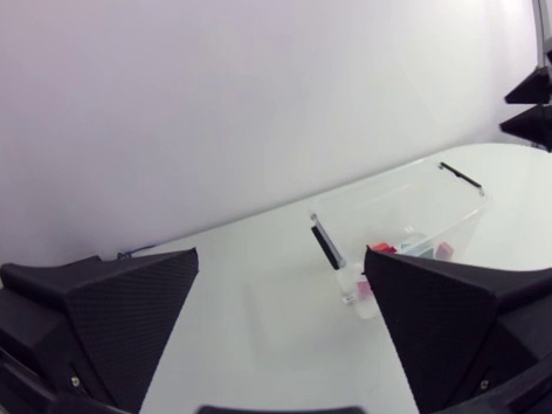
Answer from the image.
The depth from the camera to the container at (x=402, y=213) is 50.4 cm.
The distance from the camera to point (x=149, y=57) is 49.7 cm.
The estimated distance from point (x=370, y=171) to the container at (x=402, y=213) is 32.3 cm.
